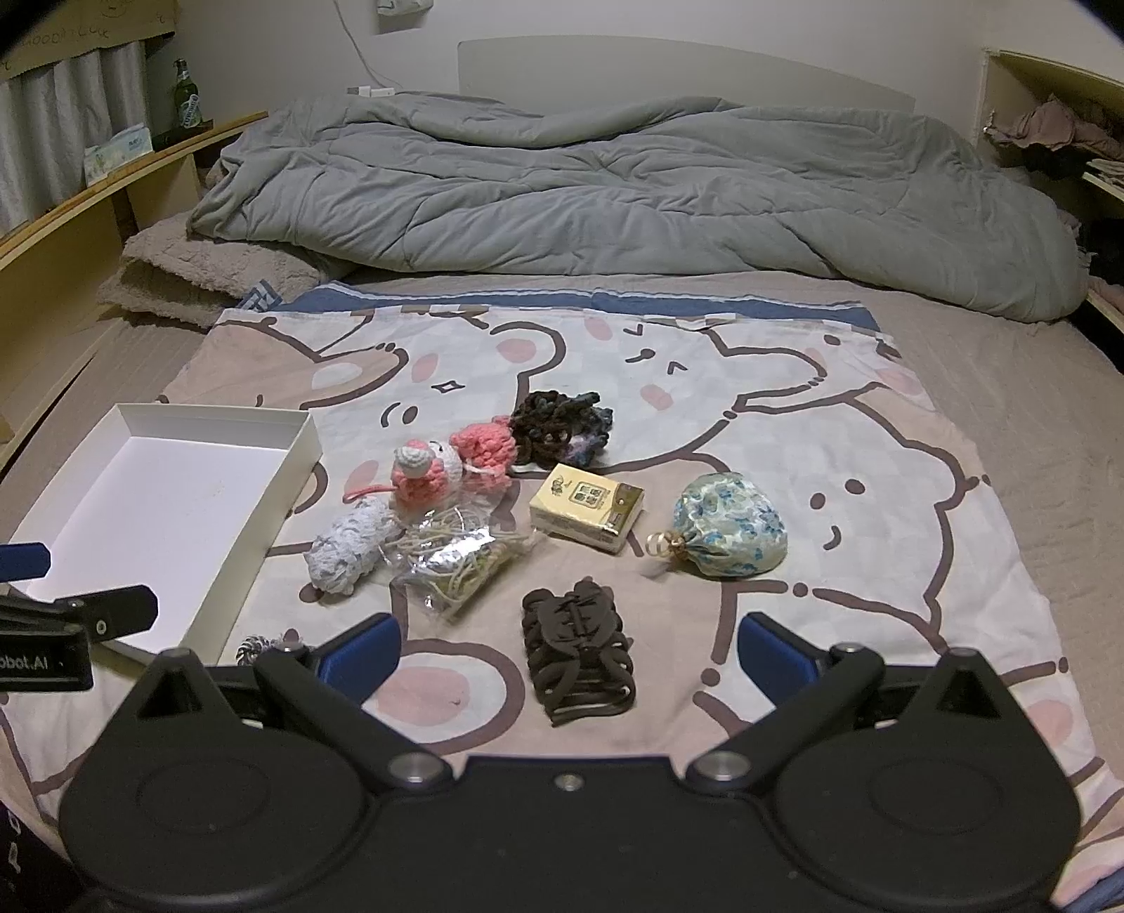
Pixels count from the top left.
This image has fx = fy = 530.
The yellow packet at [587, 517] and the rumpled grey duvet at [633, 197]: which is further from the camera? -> the rumpled grey duvet
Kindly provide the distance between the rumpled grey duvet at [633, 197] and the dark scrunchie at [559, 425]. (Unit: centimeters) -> 53.8 centimeters
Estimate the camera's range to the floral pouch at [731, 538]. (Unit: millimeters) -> 351 millimeters
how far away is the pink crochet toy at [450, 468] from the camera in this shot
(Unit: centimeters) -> 38.5 centimeters
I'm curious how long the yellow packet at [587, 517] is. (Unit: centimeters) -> 7.7 centimeters
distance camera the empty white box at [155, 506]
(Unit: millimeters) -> 409 millimeters
